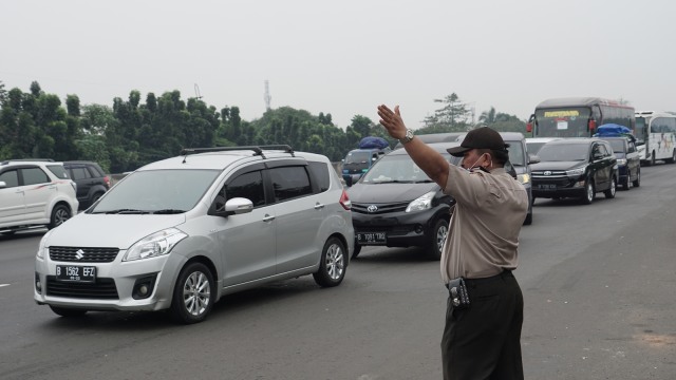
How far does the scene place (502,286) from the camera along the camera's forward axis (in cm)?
435

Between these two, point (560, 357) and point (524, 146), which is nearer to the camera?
point (560, 357)

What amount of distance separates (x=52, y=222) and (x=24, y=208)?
85 centimetres

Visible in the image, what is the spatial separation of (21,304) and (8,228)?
9998 mm

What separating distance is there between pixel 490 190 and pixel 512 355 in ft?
2.91

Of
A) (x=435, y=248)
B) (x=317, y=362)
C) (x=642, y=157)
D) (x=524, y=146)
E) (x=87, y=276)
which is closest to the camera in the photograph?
(x=317, y=362)

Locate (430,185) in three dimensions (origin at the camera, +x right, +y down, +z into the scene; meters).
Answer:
(1.45, -0.07, 13.34)

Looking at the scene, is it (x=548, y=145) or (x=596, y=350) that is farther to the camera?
(x=548, y=145)

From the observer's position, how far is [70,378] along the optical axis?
6.50 metres

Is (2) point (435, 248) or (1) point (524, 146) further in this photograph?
(1) point (524, 146)

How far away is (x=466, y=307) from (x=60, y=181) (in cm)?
1802

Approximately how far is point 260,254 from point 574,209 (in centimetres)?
1459

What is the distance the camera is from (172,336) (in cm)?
802

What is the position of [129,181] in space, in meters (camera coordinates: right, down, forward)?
(-2.41, -0.10, 9.78)

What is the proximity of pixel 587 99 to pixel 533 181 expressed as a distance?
1520 cm

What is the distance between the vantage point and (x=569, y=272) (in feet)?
37.9

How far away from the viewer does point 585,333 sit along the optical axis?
25.8ft

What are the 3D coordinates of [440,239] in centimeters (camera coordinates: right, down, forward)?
(161, 77, 1321)

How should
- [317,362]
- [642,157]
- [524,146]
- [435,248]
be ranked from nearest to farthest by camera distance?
[317,362], [435,248], [524,146], [642,157]

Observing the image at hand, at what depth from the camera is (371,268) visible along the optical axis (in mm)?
12680

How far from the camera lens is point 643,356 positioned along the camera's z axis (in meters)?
6.97

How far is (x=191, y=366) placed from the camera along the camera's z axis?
6809 mm

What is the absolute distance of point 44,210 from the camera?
20109mm
